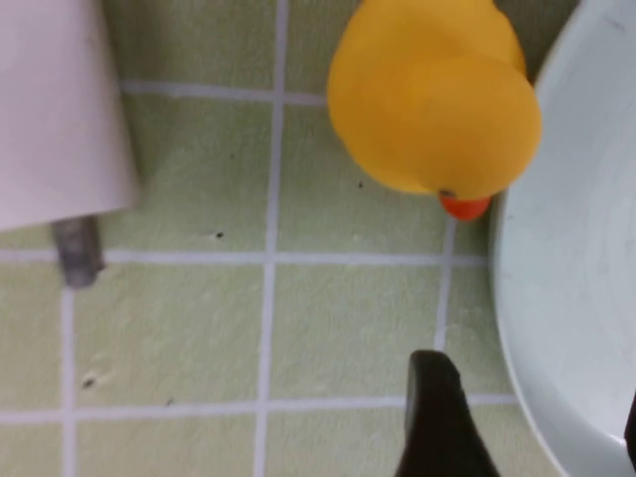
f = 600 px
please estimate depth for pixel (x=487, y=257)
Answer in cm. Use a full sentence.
By my estimate, pixel (x=487, y=257) is 16.6 cm from the camera.
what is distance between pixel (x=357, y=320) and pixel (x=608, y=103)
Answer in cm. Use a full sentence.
Pixel (x=357, y=320) and pixel (x=608, y=103) sit about 9.1 cm from each other.
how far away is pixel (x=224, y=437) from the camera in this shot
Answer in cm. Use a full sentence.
Pixel (x=224, y=437) lies at roughly 16.0 cm from the camera.
